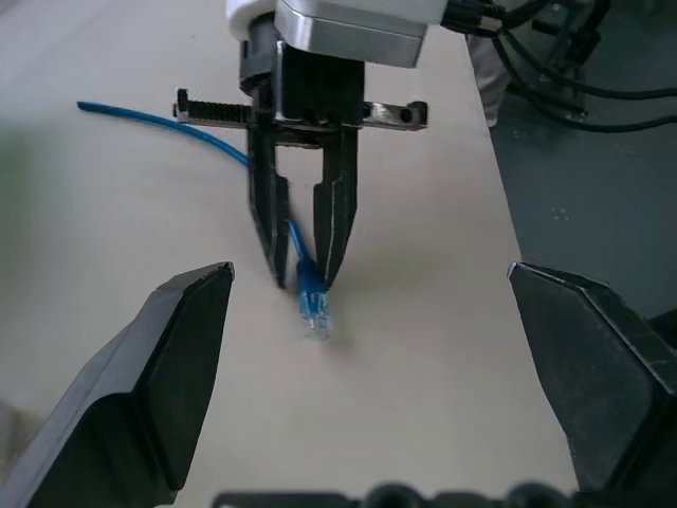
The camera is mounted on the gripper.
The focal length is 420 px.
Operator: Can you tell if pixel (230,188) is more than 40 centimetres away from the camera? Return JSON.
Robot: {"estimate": false}
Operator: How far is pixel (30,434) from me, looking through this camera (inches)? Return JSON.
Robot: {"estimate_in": 5.8}
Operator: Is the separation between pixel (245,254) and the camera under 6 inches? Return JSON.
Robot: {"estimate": false}
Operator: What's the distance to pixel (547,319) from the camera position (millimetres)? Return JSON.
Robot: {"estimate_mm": 87}
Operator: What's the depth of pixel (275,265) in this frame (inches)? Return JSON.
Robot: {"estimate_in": 7.5}
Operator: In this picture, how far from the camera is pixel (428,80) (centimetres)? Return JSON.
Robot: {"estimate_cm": 34.1}
